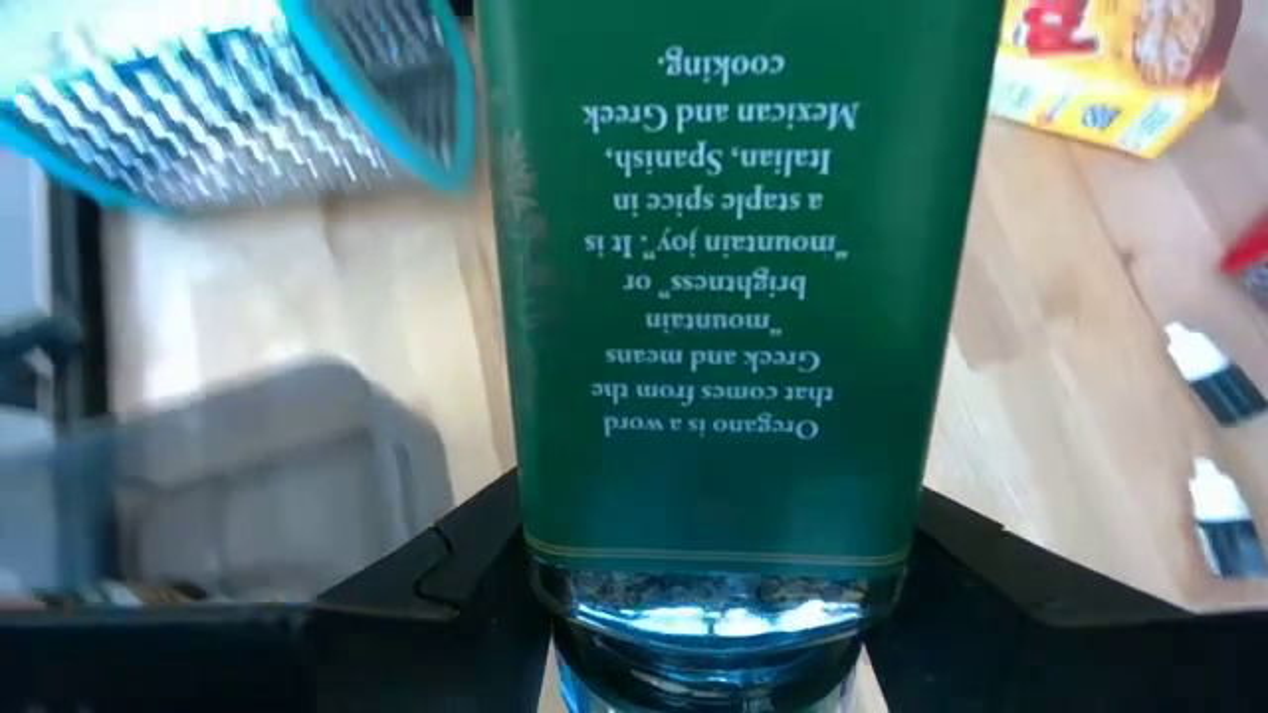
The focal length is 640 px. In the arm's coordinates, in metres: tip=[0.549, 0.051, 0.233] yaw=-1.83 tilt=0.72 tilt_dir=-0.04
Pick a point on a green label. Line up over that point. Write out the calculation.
Green label: pixel (724, 298)
Going straight down, the gripper lands at: (699, 473)
Offset right in the picture ≈ 0.009 m
Offset up in the picture ≈ 0.006 m
Picture right, in the arm's axes = (cos(yaw), sin(yaw)) = (cos(-1.83), sin(-1.83)) = (-0.256, -0.967)
Picture up, in the arm's axes = (-sin(yaw), cos(yaw)) = (0.967, -0.256)
Move = offset right · picture right + offset up · picture up = 0.009 · (-0.256, -0.967) + 0.006 · (0.967, -0.256) = (0.003, -0.010) m
Goal = tip + move = (0.549, 0.051) + (0.003, -0.010) = (0.552, 0.041) m
Distance to move = √(0.003² + (-0.010)²) = 0.010 m
Lined up before moving (within 0.02 m)? 0.010 < 0.02, so yes
